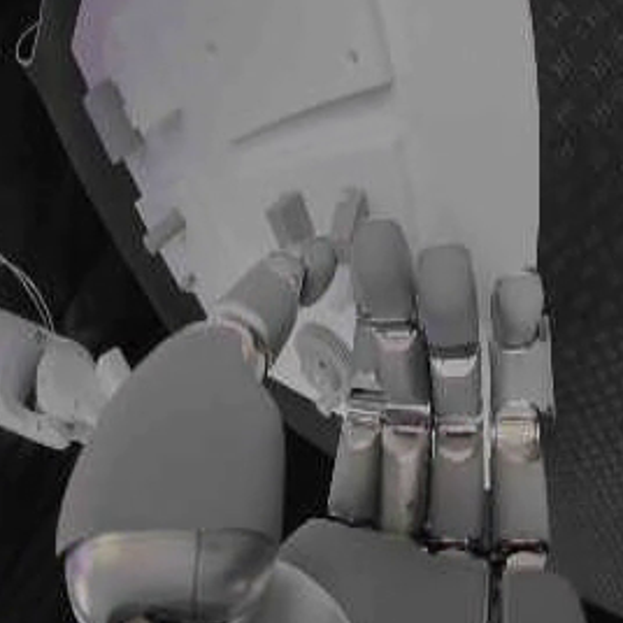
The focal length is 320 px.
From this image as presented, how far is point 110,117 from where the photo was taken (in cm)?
21.9

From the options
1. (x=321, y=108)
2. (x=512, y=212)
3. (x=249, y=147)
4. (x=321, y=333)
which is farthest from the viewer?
(x=321, y=333)

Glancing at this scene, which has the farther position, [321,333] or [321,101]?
[321,333]

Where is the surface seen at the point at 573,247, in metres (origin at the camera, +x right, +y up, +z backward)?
(0.097, 0.021, -0.093)

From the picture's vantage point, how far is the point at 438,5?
3.13 inches

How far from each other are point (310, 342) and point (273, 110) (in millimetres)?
136

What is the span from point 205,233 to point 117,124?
0.11m

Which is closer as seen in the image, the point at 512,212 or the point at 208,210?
the point at 512,212

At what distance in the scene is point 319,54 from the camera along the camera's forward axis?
10.8 centimetres

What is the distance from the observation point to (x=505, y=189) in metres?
0.10

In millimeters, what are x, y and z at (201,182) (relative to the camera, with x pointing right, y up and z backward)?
(-82, 78, -223)

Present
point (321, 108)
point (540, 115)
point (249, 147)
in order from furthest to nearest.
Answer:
point (249, 147), point (321, 108), point (540, 115)

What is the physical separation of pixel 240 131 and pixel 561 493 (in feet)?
0.89

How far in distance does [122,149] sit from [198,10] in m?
0.15

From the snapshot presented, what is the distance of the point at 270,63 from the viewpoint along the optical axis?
0.405 feet

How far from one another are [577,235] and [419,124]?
6.7 centimetres

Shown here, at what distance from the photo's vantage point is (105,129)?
221 mm

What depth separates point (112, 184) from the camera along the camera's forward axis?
1.299ft

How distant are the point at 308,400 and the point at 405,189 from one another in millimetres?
272

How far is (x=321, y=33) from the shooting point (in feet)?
0.34

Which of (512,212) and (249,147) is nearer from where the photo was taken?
(512,212)

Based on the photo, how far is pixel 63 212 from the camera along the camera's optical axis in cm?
64.5

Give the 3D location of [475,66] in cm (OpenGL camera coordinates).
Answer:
(5.2, 6.4, -8.3)
